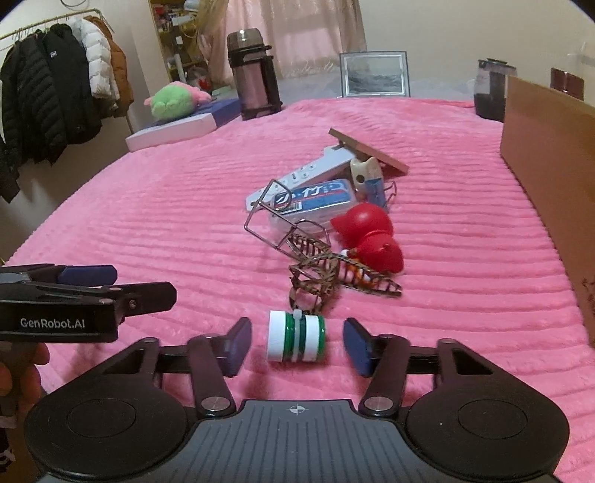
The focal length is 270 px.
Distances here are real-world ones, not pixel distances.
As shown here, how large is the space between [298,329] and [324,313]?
0.042 m

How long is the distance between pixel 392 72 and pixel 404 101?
0.199 m

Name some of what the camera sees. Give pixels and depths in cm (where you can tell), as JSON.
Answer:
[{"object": "wire rack", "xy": [327, 267]}, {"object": "cardboard box", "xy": [550, 167]}, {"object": "pink bed cover", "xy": [148, 208], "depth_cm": 40.0}, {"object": "white-and-green spool", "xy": [296, 341], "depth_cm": 15.2}]

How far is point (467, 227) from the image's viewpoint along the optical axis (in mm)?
226

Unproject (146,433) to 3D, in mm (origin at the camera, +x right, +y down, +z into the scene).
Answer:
(-31, 36, 42)

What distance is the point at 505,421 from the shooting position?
40 millimetres

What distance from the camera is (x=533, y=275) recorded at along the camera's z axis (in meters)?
0.166

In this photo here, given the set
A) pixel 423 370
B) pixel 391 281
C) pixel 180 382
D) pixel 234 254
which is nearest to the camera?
pixel 423 370

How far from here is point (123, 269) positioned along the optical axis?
28.4 centimetres

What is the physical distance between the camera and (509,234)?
20.6cm

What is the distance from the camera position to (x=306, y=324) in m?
0.156

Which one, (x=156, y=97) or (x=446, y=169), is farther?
(x=156, y=97)

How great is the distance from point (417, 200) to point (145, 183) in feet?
1.646

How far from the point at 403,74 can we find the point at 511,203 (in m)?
0.659

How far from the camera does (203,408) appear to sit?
55mm

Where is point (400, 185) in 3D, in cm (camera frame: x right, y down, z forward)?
(12.3, -8.2, 30.3)

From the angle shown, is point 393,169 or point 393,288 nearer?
point 393,288

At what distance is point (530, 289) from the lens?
0.519 ft
